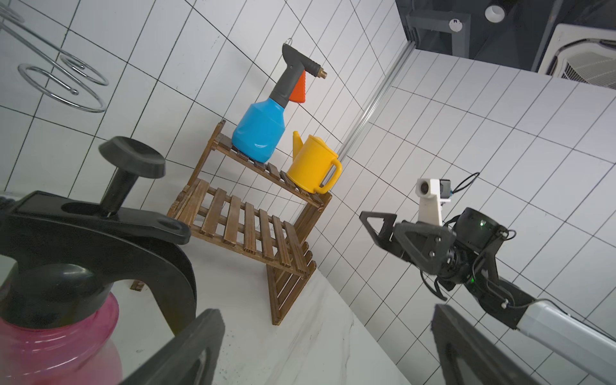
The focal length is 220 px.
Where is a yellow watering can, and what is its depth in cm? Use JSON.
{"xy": [315, 158], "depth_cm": 53.4}
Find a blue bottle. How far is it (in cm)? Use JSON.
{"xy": [260, 130], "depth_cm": 45.8}
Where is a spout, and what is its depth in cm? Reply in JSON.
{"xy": [298, 143], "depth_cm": 59.5}
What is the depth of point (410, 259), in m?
0.34
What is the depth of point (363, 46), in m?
0.74
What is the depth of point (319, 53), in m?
0.66
